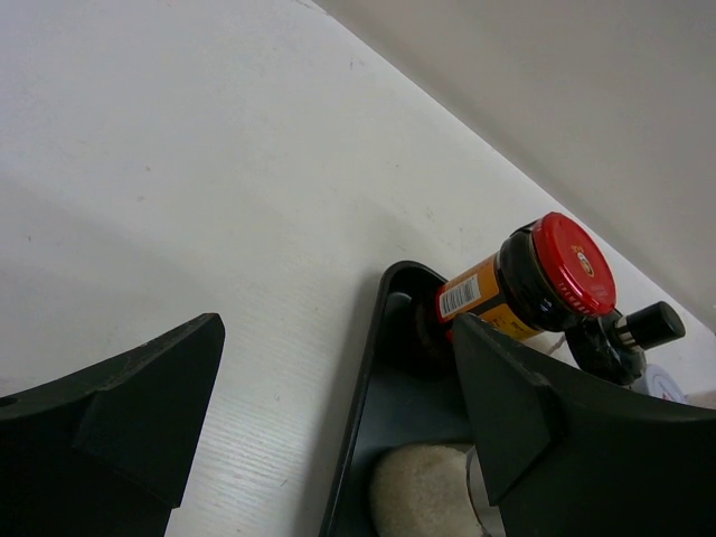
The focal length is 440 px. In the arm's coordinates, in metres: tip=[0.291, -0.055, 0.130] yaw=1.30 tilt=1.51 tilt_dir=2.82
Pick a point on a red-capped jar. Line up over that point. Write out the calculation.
Red-capped jar: at (548, 280)
Going straight down, the gripper lands at: (212, 412)
Offset right in the image ~ 0.129 m
Offset up in the image ~ 0.060 m
Image right, in the arm's axes = (cos(yaw), sin(yaw)) = (cos(1.30), sin(1.30)) = (0.267, 0.964)
Image up, in the arm's axes = (-sin(yaw), cos(yaw)) = (-0.964, 0.267)
Move = offset right * image right + offset up * image up = 0.129 * (0.267, 0.964) + 0.060 * (-0.964, 0.267) = (-0.023, 0.140) m
Target = tip + move = (0.291, -0.055) + (-0.023, 0.140) = (0.268, 0.085) m
Distance to move = sqrt((-0.023)**2 + 0.140**2) = 0.142 m
Lined up before the move (within 0.02 m)? 0.142 >= 0.02, so no
